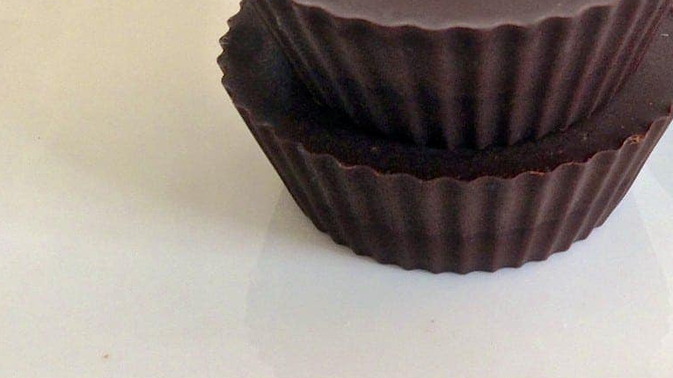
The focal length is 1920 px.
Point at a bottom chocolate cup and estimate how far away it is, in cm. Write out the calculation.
Location: (452, 180)
Edge pixels: (262, 149), (637, 171)
Span in pixels = sqrt((637 - 262)**2 + (171 - 149)**2) = 376 px
Real span ~ 3.8 cm
Depth = focal length * real span / span in pixels = 1920 * 3.8 / 376 = 19.4 cm
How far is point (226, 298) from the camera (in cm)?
19.5
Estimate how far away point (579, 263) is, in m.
0.20
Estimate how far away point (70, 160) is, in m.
0.21
